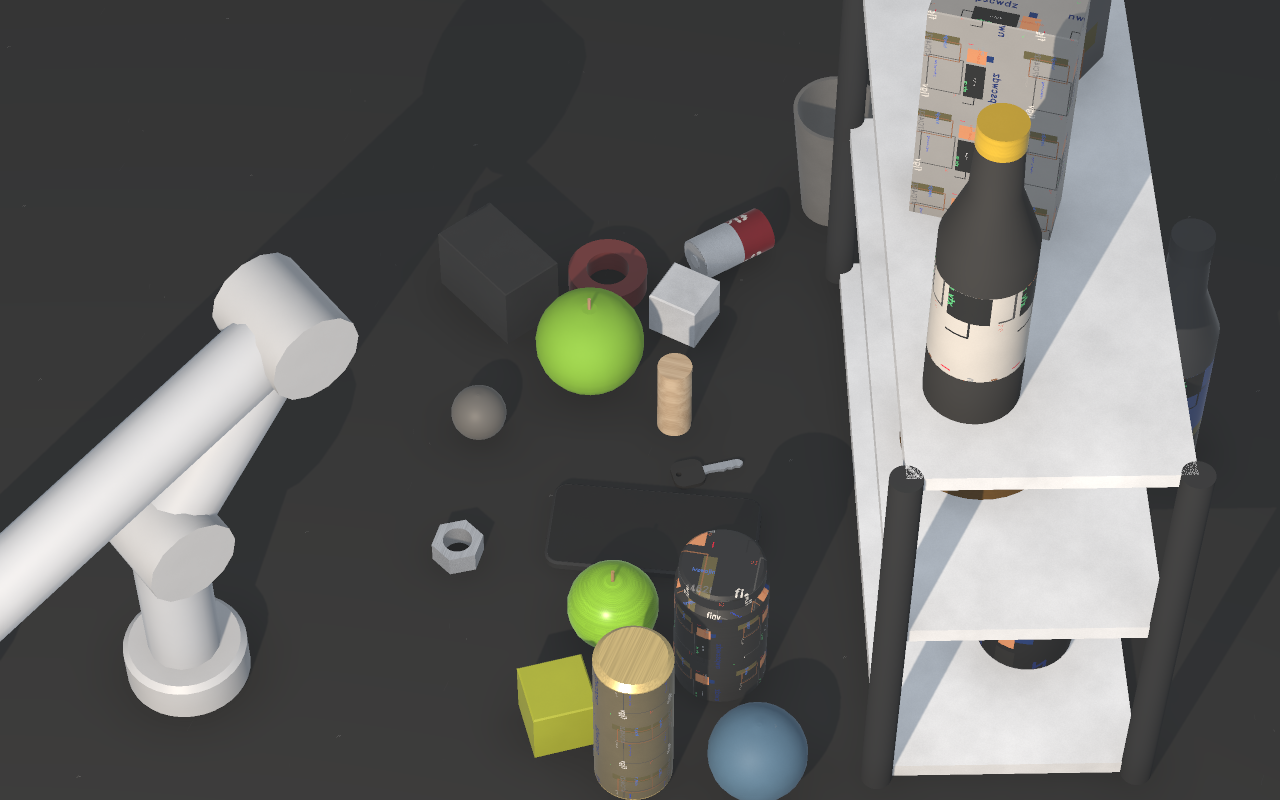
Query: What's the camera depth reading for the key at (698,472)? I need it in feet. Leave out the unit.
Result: 7.8
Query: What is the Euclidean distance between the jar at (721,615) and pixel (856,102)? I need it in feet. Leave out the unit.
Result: 1.3
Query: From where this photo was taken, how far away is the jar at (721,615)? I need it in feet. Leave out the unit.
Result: 7.2
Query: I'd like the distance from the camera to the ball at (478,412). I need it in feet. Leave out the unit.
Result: 7.8
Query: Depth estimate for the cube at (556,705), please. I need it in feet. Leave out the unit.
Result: 7.3
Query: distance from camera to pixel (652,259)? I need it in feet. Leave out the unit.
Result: 8.3
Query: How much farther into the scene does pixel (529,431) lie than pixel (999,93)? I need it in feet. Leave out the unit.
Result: 1.3
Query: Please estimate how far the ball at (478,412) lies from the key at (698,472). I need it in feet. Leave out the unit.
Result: 0.5
